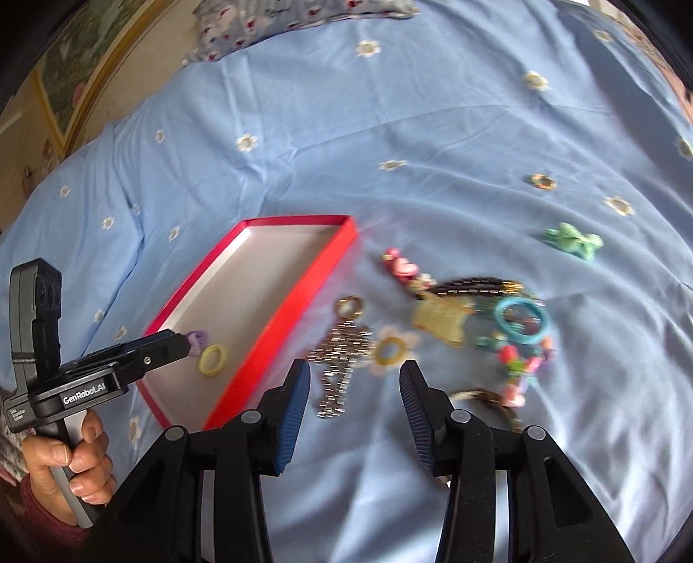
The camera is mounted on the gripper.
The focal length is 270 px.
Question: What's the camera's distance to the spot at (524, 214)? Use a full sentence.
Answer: The spot at (524, 214) is at a depth of 216 millimeters.

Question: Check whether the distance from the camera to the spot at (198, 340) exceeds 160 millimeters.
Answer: Yes.

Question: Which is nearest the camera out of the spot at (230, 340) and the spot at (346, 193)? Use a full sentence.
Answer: Checking the spot at (230, 340) against the spot at (346, 193), the one with less depth is the spot at (230, 340).

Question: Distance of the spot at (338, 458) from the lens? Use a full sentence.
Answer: In this image, the depth of the spot at (338, 458) is roughly 141 millimeters.

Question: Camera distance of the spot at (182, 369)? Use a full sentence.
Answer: The camera sees the spot at (182, 369) at a depth of 253 millimeters.

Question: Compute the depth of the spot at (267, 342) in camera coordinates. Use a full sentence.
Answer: The spot at (267, 342) has a depth from the camera of 210 millimeters.

